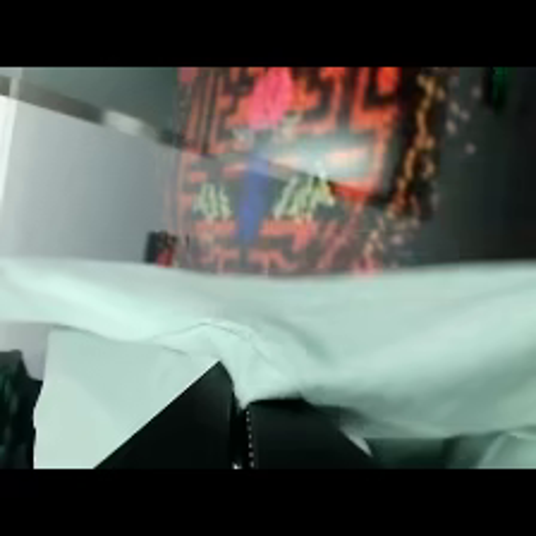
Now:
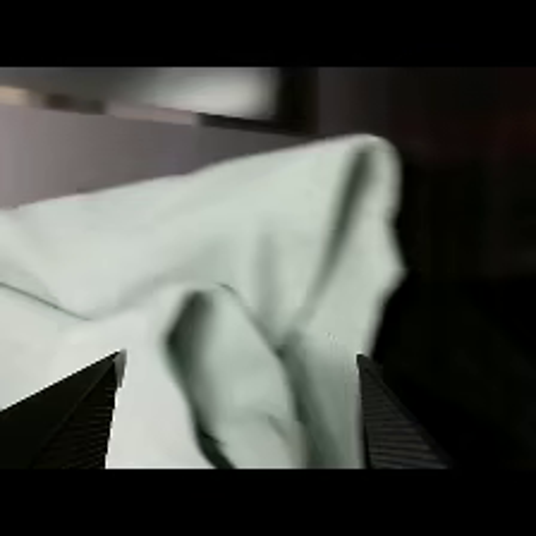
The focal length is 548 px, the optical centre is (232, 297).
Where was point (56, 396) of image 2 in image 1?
on the gripper
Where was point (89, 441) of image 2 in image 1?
on the gripper
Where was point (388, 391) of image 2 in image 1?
on the gripper
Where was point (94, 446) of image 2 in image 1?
on the gripper
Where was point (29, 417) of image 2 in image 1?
on the gripper
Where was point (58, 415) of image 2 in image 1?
on the gripper
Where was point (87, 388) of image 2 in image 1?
on the gripper
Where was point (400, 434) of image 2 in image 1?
on the gripper
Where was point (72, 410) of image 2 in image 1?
on the gripper
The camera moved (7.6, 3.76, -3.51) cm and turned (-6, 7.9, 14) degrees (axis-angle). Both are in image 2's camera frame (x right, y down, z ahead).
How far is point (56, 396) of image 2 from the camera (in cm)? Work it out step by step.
Same point in image 1: it moves with the camera, so can't triangulate
Depth by eye ~ 15.6 cm
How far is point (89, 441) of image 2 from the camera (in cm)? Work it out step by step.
Same point in image 1: it moves with the camera, so can't triangulate
Depth by eye ~ 16.5 cm
